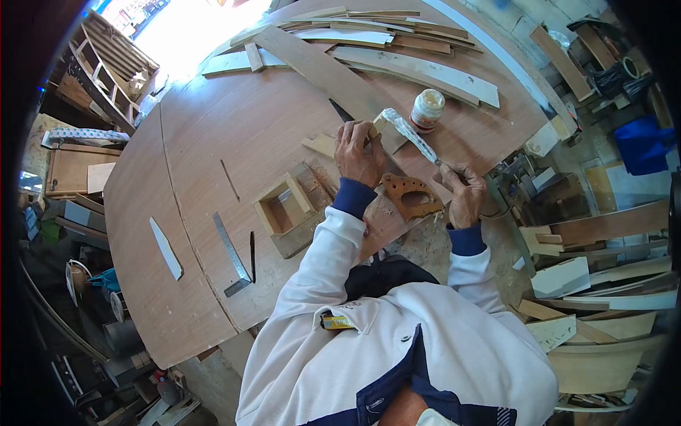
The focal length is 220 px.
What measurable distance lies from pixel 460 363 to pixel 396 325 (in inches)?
4.58

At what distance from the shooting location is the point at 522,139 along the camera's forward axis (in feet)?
1.85

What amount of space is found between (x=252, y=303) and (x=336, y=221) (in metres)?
0.43

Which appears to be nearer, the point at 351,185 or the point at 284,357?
the point at 284,357

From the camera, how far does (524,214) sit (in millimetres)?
1282

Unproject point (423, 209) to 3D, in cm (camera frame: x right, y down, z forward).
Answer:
(18.0, -2.8, 53.5)

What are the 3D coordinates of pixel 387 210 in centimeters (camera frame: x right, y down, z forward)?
(9.1, -2.7, 57.4)

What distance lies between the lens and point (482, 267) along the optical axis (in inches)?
12.43

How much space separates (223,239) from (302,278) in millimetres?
409

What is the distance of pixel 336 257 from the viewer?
357 millimetres

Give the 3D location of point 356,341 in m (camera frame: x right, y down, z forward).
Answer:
(0.006, 0.150, 0.242)

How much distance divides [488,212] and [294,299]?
143.1 centimetres

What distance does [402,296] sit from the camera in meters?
0.32

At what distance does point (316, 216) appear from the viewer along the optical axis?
0.54m

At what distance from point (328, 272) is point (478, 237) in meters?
0.27

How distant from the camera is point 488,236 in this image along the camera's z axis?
1.33m

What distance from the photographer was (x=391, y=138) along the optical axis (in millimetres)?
573

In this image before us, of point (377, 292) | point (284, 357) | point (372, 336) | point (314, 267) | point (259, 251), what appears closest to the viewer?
point (284, 357)

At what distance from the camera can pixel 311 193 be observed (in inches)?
21.45

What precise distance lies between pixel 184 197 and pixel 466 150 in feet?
3.20

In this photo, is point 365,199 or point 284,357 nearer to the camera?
point 284,357

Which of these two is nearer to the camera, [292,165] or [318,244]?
[318,244]

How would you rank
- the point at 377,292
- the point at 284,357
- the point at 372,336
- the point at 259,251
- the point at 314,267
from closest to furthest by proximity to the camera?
the point at 284,357, the point at 372,336, the point at 314,267, the point at 377,292, the point at 259,251
